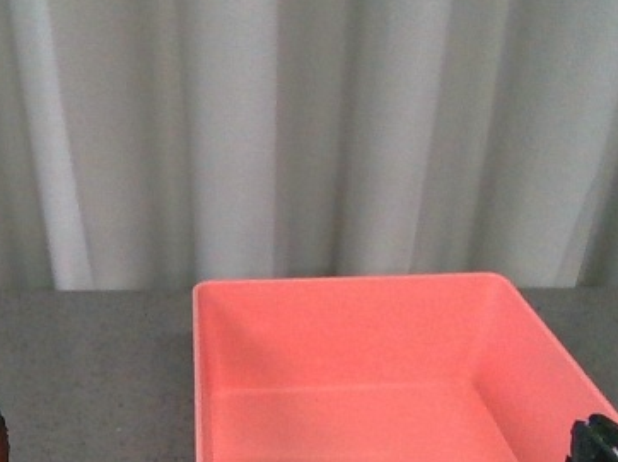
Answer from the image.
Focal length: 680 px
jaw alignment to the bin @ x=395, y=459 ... 11.7 centimetres right, 29.1 centimetres down
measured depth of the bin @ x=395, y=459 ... 49.6 centimetres
